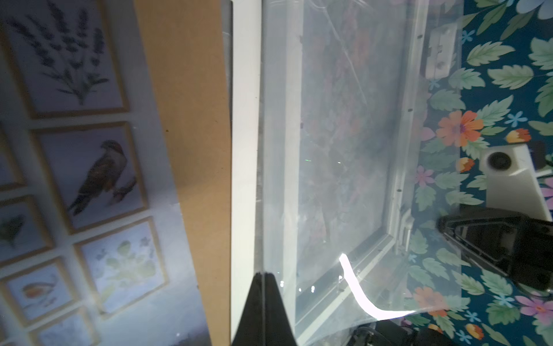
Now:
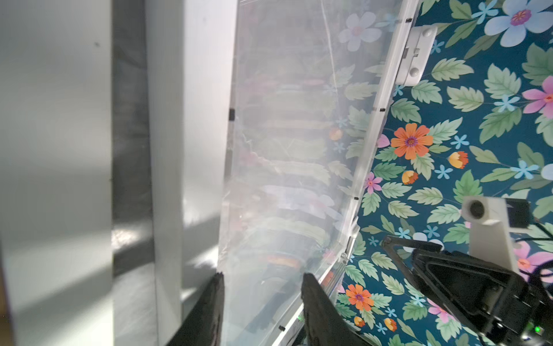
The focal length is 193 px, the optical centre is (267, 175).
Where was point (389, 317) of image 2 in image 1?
[472, 322]
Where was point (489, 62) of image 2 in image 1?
[530, 36]
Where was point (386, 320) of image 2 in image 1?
[468, 326]
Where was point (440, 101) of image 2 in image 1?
[482, 84]
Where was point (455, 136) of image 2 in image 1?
[509, 114]
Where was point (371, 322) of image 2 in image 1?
[450, 330]
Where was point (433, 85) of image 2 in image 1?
[471, 71]
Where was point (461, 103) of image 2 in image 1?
[507, 82]
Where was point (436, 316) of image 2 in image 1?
[533, 317]
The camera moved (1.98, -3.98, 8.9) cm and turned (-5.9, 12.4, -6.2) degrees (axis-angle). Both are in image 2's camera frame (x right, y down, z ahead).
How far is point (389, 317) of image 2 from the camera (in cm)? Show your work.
In image 1: (472, 322)
Lens distortion: small, but non-square pixels can throw off triangulation
Depth ≈ 61.9 cm
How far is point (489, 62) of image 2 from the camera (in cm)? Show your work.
In image 1: (530, 36)
Lens distortion: small, but non-square pixels can throw off triangulation
Depth ≈ 40.3 cm
